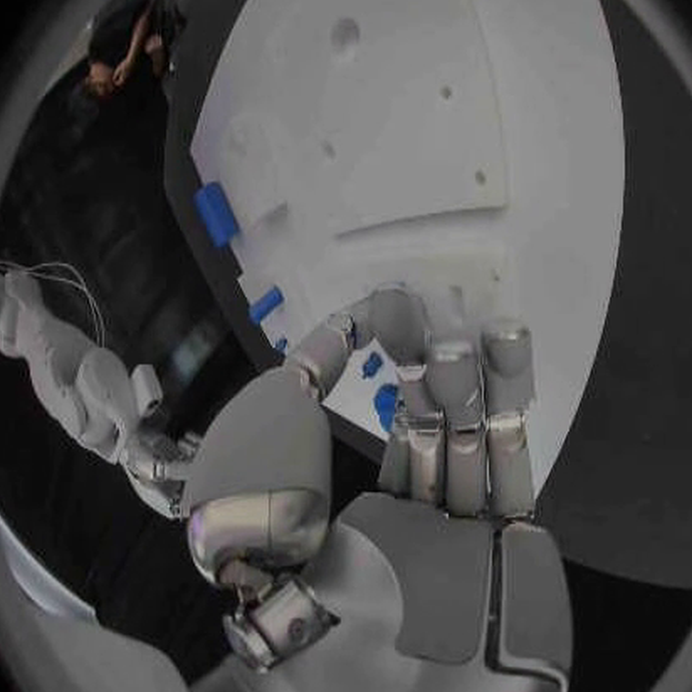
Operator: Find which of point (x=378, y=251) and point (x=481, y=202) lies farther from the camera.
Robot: point (x=378, y=251)
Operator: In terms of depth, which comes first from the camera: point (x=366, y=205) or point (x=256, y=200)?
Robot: point (x=366, y=205)
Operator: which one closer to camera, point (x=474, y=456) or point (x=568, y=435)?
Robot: point (x=474, y=456)
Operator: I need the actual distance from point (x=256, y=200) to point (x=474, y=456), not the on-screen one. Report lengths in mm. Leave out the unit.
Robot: 193
